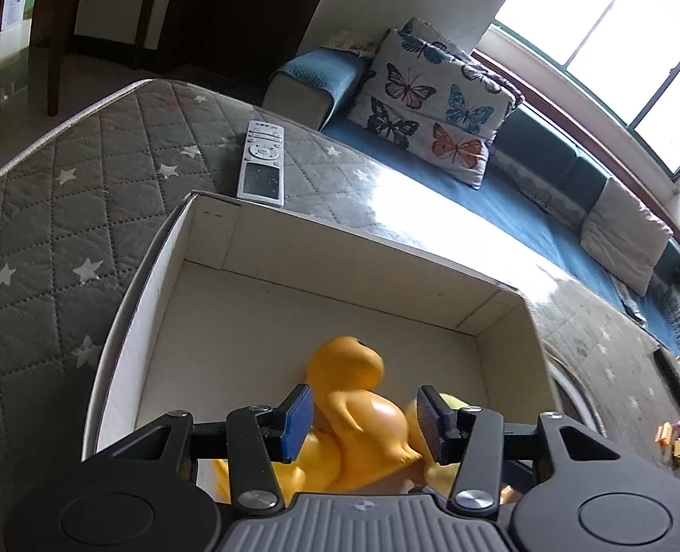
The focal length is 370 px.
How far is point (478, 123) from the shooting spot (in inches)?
54.15

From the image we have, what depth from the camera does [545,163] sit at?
161.1cm

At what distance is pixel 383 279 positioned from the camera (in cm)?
28.0

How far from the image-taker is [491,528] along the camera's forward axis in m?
0.047

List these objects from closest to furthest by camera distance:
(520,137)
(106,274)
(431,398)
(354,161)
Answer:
(431,398)
(106,274)
(354,161)
(520,137)

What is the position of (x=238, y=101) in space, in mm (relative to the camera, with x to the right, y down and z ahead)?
(-147, -250, 475)

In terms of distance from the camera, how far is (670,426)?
387 mm

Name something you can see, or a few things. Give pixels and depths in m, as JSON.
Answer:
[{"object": "cardboard box", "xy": [343, 238], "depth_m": 0.250}, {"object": "orange rubber duck", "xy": [363, 402], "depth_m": 0.198}, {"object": "remote control", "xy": [261, 163], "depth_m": 0.369}, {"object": "quilted grey star-print mattress", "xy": [64, 193], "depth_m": 0.265}]

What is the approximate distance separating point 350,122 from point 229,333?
1.289 meters

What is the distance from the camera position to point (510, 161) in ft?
5.382

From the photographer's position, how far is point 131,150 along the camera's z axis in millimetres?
331

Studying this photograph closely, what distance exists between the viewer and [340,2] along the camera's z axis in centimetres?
144.5

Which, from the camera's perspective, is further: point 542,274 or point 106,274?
point 542,274

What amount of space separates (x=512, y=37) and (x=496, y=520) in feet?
8.481

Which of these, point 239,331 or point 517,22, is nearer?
point 239,331

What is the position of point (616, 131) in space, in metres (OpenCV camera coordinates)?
(1.927, -1.080, 1.940)

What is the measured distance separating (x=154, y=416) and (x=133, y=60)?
238.8cm

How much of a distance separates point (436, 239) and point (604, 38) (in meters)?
2.683
